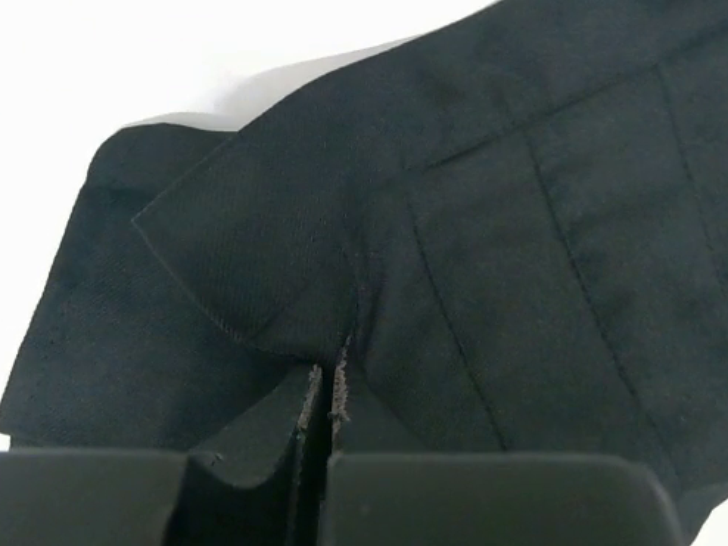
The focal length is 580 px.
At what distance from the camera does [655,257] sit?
0.193 metres

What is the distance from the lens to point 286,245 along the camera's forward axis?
0.509 ft

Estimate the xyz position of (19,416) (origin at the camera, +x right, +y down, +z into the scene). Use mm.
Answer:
(-94, 39, 155)

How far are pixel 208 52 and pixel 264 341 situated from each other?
7.8cm

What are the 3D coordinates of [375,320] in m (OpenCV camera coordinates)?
(0.003, 0.014, 0.169)

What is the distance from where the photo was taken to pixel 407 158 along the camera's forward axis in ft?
0.557

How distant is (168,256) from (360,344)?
0.189ft

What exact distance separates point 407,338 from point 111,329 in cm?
8.4

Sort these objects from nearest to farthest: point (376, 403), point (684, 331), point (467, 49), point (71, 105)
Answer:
1. point (376, 403)
2. point (71, 105)
3. point (467, 49)
4. point (684, 331)

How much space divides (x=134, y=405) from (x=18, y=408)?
0.032 metres

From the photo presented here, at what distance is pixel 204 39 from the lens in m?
0.152

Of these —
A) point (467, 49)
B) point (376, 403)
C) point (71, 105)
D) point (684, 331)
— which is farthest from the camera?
point (684, 331)

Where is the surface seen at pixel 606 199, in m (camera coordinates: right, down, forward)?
(0.077, -0.023, 0.186)

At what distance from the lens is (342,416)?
0.304 ft

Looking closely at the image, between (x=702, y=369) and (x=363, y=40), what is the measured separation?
0.523 ft

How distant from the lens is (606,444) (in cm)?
19.6

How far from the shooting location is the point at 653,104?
0.606 feet

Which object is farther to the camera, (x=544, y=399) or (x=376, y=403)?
(x=544, y=399)

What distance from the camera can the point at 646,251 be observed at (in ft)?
0.628

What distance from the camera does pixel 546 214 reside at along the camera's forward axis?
0.182 m

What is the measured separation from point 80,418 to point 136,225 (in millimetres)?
55
